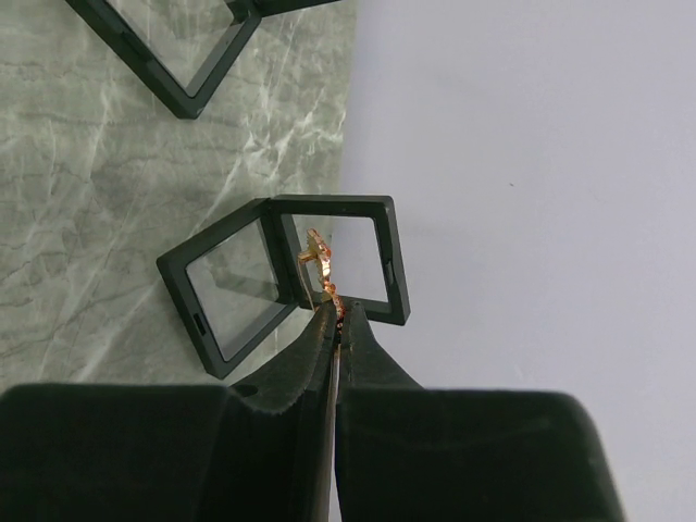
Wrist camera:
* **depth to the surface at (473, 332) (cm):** 29
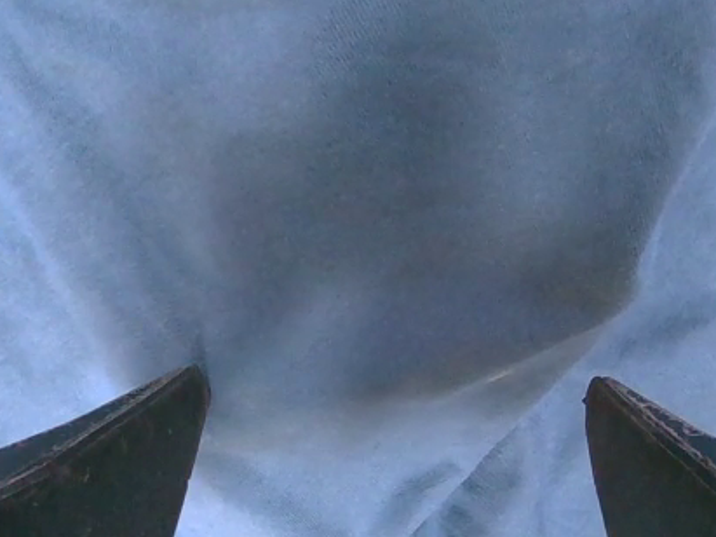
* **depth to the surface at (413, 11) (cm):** 13
